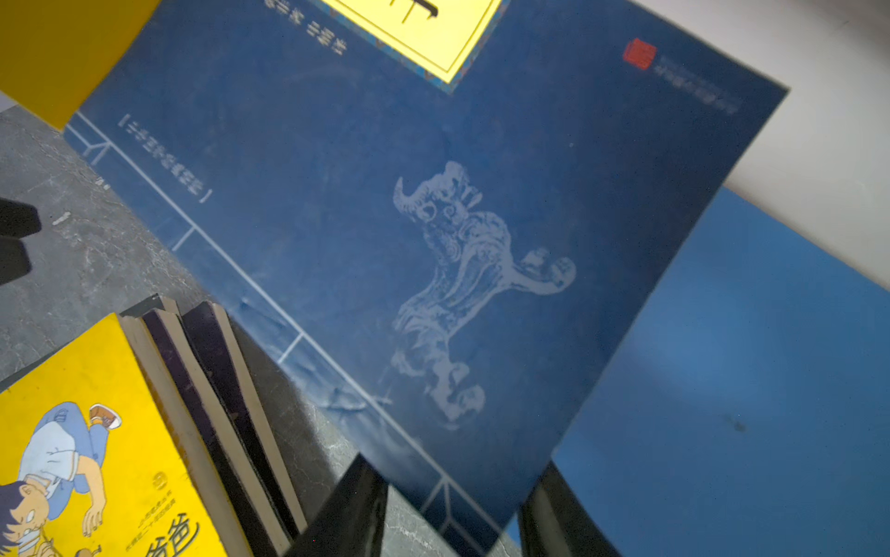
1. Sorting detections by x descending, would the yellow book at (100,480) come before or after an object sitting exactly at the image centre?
After
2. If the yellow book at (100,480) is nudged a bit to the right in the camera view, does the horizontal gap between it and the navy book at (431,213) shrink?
Yes
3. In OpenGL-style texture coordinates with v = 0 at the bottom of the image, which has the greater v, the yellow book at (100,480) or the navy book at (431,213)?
The navy book
